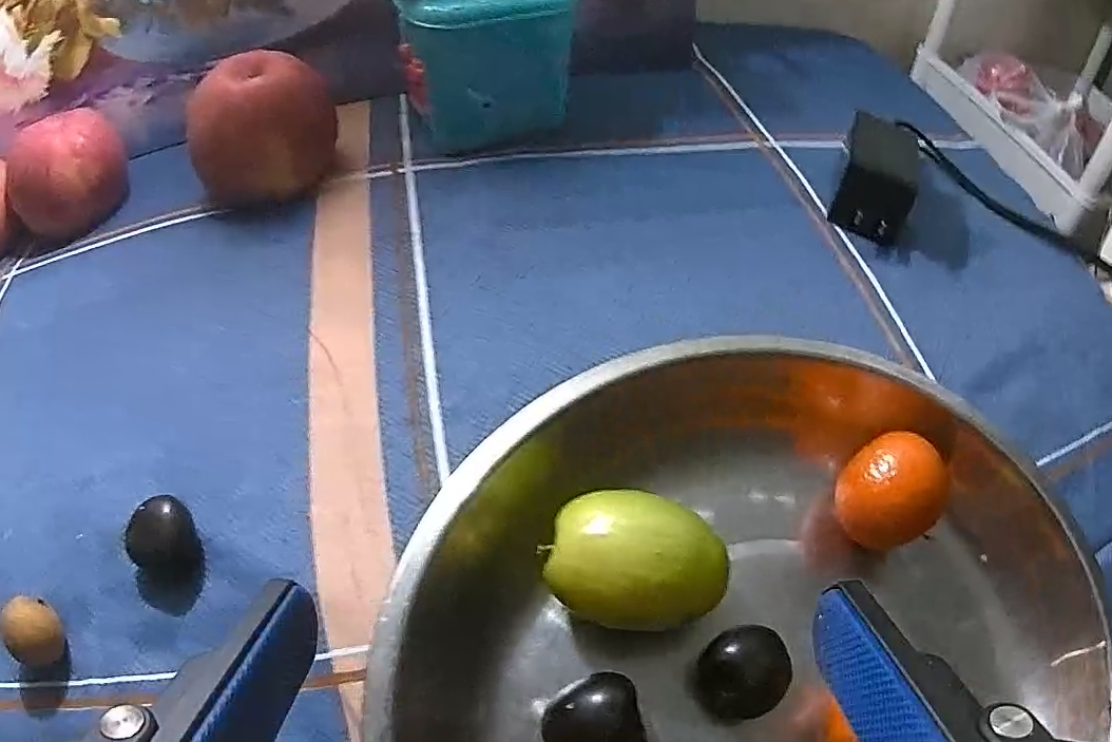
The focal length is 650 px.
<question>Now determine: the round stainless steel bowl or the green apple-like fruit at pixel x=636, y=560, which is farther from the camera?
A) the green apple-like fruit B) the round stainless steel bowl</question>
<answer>B) the round stainless steel bowl</answer>
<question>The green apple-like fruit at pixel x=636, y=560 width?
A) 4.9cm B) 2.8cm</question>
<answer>A) 4.9cm</answer>
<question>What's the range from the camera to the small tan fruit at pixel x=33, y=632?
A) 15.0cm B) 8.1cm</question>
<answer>A) 15.0cm</answer>
